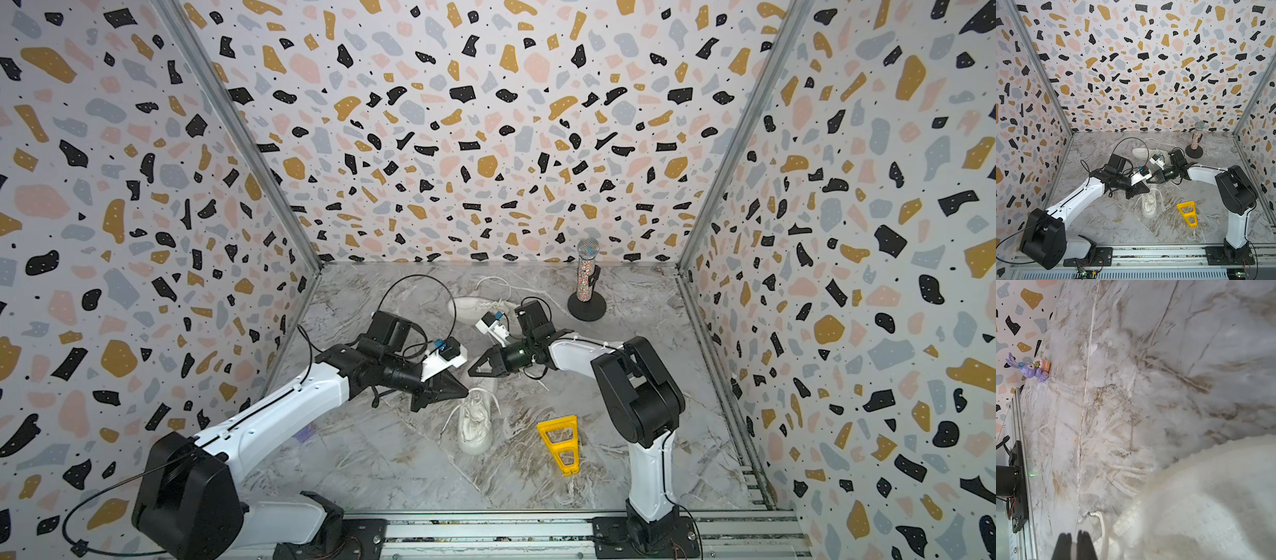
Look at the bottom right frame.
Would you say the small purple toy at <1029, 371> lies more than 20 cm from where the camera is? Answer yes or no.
yes
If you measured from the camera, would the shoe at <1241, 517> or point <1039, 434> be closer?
the shoe at <1241, 517>
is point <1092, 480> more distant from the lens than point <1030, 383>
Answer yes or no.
no
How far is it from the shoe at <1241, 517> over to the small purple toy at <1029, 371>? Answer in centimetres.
40.3 cm
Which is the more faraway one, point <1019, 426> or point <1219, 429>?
point <1019, 426>
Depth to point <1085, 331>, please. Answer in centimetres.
33.0 cm
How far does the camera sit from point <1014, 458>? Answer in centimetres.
42.8 cm
